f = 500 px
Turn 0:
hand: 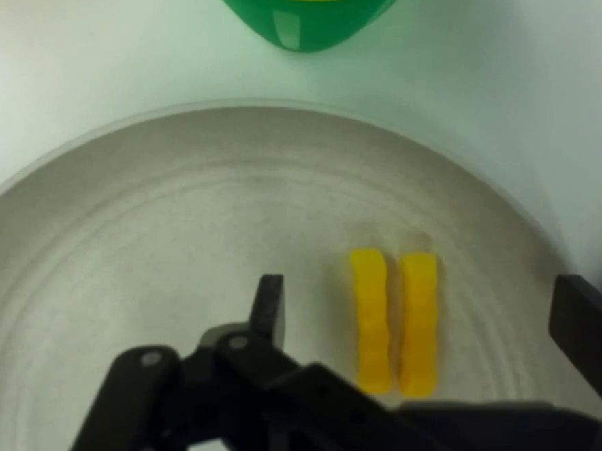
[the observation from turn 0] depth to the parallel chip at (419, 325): 174 mm.
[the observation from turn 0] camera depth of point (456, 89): 189 mm.
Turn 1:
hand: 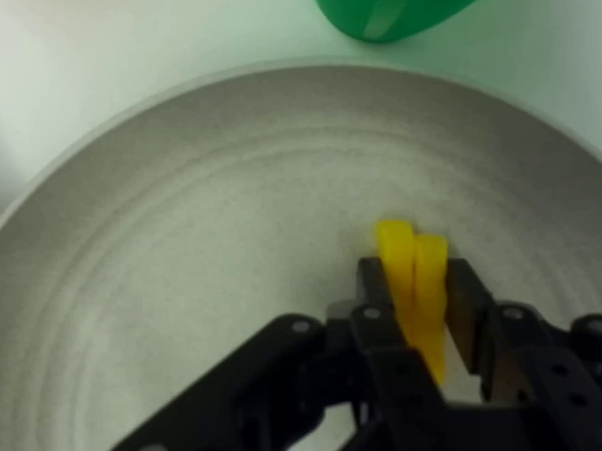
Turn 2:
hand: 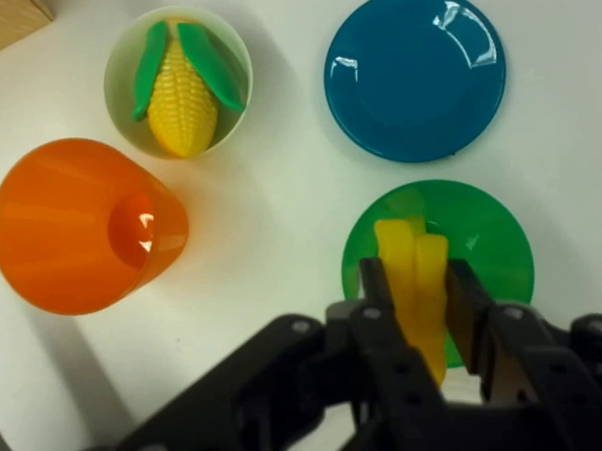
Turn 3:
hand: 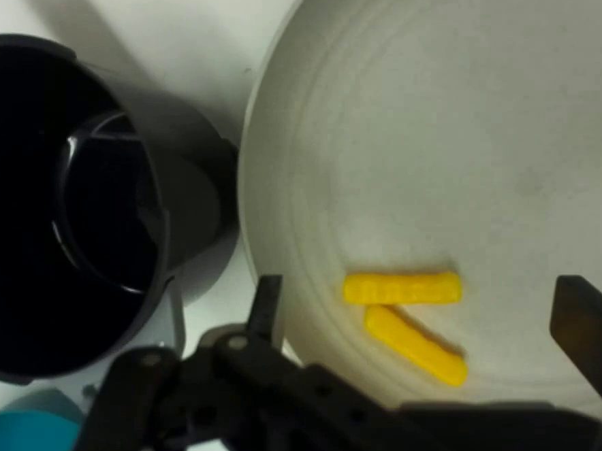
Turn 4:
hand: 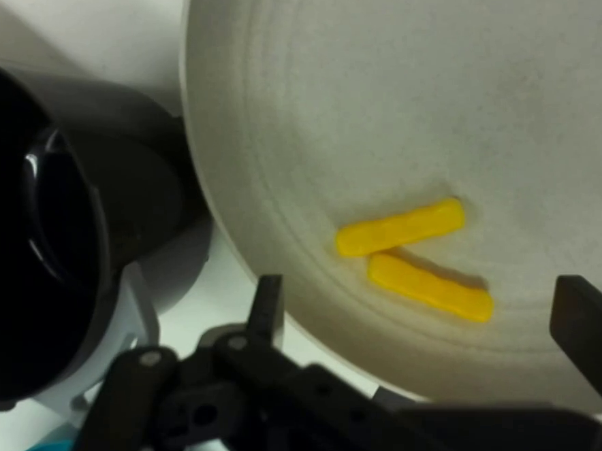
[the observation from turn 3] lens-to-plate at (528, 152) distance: 209 mm.
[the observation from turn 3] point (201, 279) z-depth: 201 mm.
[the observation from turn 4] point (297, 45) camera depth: 197 mm.
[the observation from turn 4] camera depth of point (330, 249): 210 mm.
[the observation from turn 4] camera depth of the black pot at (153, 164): 174 mm.
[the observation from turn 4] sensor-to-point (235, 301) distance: 236 mm.
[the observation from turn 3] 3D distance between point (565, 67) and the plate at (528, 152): 37 mm.
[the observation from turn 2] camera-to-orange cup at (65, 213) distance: 263 mm.
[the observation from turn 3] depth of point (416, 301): 221 mm.
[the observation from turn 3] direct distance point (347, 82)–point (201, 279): 104 mm.
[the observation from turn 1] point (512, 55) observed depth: 175 mm.
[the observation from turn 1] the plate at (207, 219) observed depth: 168 mm.
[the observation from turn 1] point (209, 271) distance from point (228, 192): 27 mm.
